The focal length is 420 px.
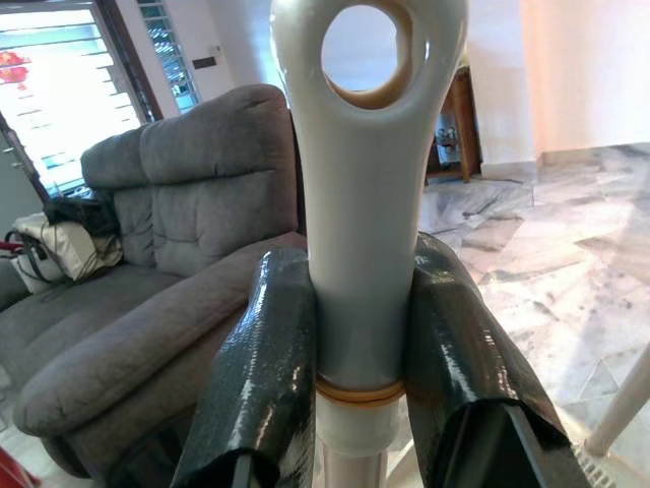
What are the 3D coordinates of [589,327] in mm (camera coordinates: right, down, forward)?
(758, 248, 1188)

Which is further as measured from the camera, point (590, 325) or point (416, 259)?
point (590, 325)

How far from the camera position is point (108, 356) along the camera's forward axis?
0.772 meters

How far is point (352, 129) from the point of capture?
6.1cm

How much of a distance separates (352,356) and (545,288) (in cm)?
153.2

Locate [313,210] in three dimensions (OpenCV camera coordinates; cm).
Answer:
(-0.3, -0.6, 7.4)

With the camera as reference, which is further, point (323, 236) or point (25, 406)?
point (25, 406)

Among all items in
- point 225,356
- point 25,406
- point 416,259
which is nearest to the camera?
point 225,356

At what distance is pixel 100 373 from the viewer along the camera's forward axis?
753 mm

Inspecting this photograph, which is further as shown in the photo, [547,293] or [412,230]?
[547,293]

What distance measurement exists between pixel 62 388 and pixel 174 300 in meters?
0.248

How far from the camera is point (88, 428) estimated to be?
0.743 metres

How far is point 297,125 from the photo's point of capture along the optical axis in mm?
66

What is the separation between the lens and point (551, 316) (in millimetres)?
1279

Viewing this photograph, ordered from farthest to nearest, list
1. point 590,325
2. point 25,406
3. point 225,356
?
1. point 590,325
2. point 25,406
3. point 225,356

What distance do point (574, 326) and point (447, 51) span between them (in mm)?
1377

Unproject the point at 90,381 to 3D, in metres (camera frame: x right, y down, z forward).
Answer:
(-0.428, 0.252, 0.746)

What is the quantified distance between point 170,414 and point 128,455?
9.5cm

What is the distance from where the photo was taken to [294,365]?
0.062 metres

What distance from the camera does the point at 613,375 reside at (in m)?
1.021

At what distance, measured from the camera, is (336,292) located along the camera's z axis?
0.250 ft

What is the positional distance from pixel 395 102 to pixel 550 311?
1.439 meters
